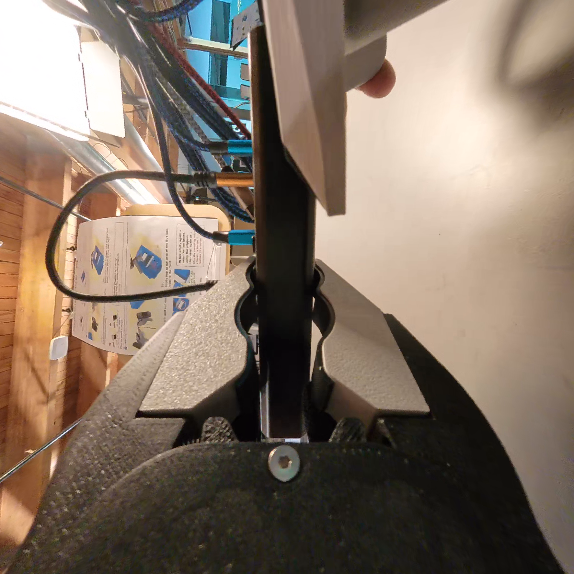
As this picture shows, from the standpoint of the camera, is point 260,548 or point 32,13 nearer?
point 260,548

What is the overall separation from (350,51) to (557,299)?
105mm

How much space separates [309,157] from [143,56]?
0.328 feet

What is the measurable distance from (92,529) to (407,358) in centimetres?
7.8

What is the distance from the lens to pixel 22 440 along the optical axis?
2.776 metres

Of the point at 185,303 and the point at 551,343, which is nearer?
the point at 551,343

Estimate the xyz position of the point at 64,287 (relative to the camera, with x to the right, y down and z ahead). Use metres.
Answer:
(-0.178, 0.000, 0.207)

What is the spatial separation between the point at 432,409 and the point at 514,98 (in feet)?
0.436

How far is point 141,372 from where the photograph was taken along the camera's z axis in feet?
0.238

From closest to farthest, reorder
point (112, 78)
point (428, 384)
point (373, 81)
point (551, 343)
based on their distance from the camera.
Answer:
point (428, 384) → point (551, 343) → point (373, 81) → point (112, 78)

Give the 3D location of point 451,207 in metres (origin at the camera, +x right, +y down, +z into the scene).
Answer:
(0.089, -0.043, 0.142)

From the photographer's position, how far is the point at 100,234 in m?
0.564

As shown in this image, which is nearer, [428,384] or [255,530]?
[255,530]

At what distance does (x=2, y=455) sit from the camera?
8.960 ft

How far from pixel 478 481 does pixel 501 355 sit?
8.0 cm

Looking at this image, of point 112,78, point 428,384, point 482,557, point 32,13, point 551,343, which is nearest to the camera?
point 482,557

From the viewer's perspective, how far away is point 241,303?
0.326ft

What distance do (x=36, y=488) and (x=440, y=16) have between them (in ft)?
14.683

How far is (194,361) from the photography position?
0.076 metres

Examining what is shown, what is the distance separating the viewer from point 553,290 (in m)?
0.094

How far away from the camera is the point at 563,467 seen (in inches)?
3.49

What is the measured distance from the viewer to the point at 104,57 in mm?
536

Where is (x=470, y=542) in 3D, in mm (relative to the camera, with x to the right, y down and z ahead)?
(29, 40, 42)
